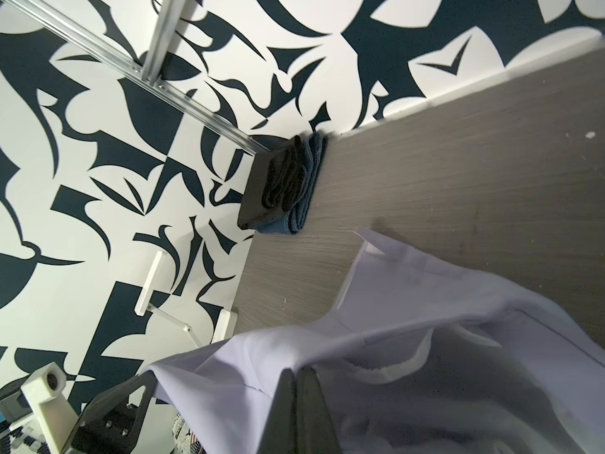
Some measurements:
camera to point 298,186 distance pls
Answer in a sentence.
Answer:
Point 298,186 has a depth from the camera of 26.4 inches.
camera to point 169,20 distance pls
Answer in a sentence.
Answer:
Point 169,20 has a depth from the camera of 19.5 inches.
camera to point 42,442 distance pls
Answer in a sentence.
Answer:
Point 42,442 has a depth from the camera of 12.6 inches.
